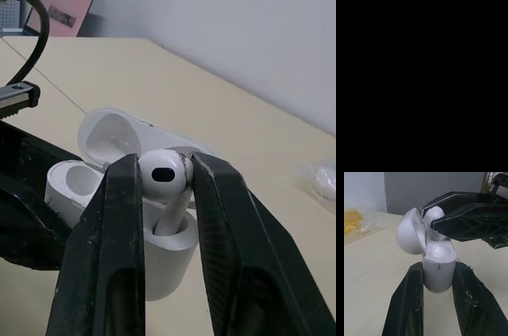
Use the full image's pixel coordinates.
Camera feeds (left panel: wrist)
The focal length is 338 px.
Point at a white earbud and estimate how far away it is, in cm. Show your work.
Pixel: (165, 174)
Edges: (164, 150), (175, 233)
Apparent span = √((175 − 164)² + (233 − 150)²) = 84 px
True span ≈ 2.5 cm
Distance from the camera = focal length × true span / apparent span = 338 × 2.5 / 84 = 10.1 cm
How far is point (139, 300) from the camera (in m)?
0.059
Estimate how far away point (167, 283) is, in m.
0.103
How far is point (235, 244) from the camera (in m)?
0.062
